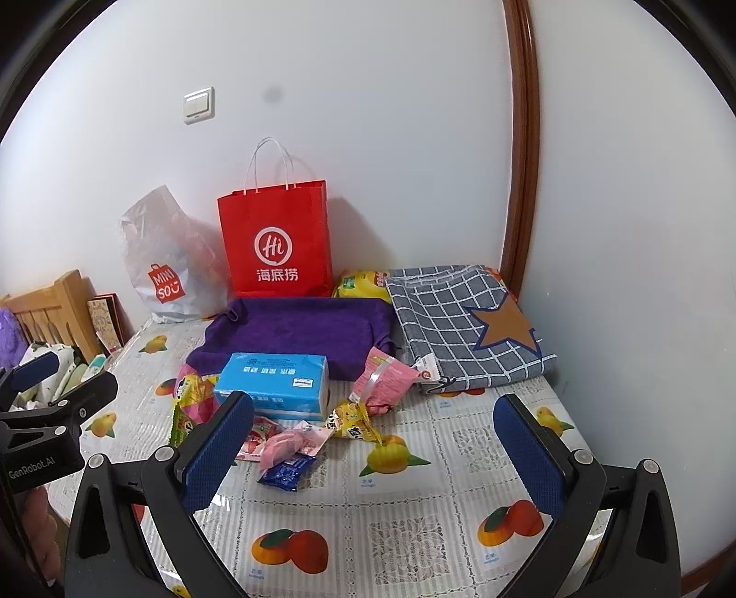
**Question:** Where in the image do you see a pink pouch, and how far from the camera (in inches)?
**Answer:** x=384, y=382, 14.2 inches

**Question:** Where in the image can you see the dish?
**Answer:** I can't tell, because I don't see any dish.

**Question:** Locate a yellow candy pack and estimate the distance from the camera (inches).
**Answer:** x=352, y=421, 12.9 inches

**Question:** Find a folded checked cloth and give the pixel.
**Answer:** x=465, y=322

**Question:** How far is the spot at pixel x=341, y=242 from where the picture was taken, in inches?
**Answer:** 26.7 inches

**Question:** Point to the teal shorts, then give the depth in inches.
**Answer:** The camera can't see the teal shorts from here.

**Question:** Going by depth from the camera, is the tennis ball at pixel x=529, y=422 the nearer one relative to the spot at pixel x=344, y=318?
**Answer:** I can't see the tennis ball here.

